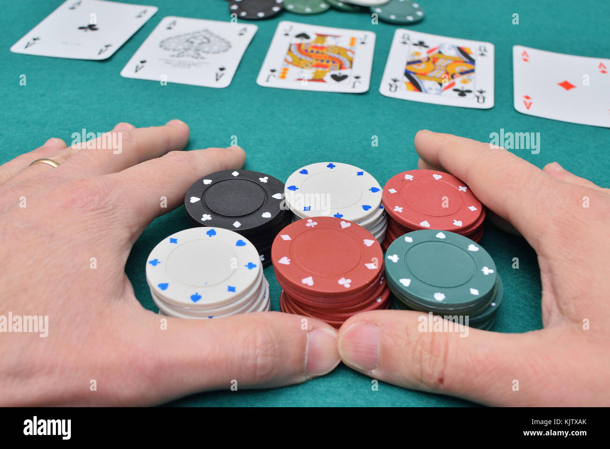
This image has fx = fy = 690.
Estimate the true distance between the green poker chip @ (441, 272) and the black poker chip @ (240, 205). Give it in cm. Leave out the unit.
8.2
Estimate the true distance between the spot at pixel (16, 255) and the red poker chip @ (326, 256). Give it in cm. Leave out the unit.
10.1
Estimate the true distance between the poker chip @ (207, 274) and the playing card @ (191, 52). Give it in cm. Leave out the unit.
21.6
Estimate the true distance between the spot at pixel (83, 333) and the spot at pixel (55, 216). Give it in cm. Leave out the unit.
4.6
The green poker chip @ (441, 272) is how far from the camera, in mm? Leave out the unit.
239
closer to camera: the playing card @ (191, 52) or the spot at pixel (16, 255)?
spot at pixel (16, 255)
